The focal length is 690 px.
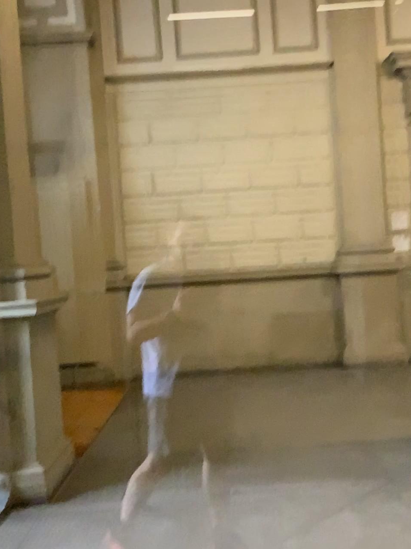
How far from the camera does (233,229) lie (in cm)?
159

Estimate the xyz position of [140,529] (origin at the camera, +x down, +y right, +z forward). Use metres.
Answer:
(1.45, -0.37, 3.93)

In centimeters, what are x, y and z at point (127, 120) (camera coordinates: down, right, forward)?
(-36, -18, 158)

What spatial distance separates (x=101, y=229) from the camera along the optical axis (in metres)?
1.62

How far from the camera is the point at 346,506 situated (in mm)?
3943

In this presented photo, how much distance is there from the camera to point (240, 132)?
1568mm

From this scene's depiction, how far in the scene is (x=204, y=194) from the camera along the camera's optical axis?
5.18ft

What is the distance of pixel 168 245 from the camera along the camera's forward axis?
5.22ft

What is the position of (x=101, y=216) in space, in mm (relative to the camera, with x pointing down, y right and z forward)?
(-135, -243, 1610)

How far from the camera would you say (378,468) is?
447 centimetres

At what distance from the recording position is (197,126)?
1.56 metres

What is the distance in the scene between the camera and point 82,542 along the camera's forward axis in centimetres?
381
